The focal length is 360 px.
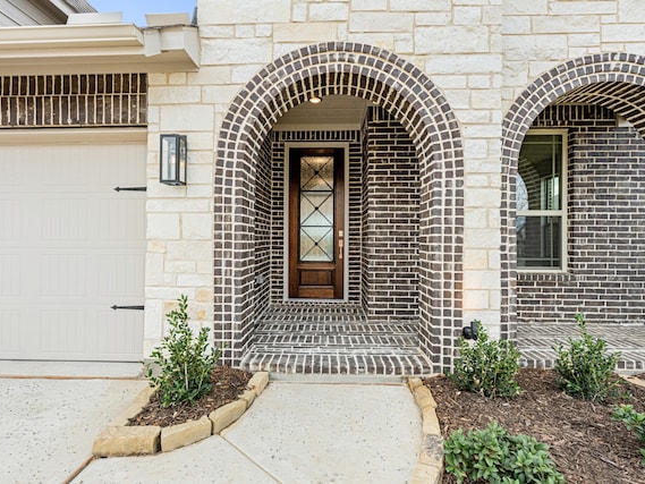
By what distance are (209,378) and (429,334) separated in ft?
5.63

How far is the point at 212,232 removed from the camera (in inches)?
114

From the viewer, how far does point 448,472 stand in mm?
1768

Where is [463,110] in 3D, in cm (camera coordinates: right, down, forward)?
(110, -103, 284)

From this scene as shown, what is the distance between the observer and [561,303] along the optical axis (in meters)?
4.21

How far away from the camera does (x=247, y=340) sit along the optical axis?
123 inches

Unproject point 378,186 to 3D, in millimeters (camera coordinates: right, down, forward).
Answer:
(660, -663, 4305)

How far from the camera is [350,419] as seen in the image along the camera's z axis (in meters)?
2.30

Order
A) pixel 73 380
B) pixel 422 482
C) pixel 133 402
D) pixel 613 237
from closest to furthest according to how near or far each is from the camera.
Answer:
1. pixel 422 482
2. pixel 133 402
3. pixel 73 380
4. pixel 613 237

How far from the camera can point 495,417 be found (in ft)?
7.19

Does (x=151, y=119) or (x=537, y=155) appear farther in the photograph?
(x=537, y=155)

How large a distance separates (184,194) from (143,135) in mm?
698

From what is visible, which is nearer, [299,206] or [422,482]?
[422,482]

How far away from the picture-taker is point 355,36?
9.34ft

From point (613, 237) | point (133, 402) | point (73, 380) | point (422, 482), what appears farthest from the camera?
point (613, 237)

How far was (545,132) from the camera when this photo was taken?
14.0ft

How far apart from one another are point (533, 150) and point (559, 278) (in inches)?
61.1

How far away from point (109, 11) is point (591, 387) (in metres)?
4.41

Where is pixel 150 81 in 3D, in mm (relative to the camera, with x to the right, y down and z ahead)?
(-1403, -1309, 2910)

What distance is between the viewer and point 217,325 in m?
2.88

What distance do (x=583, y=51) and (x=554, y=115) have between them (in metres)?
1.24

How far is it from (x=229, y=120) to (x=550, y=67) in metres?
2.70

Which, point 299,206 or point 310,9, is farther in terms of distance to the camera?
point 299,206
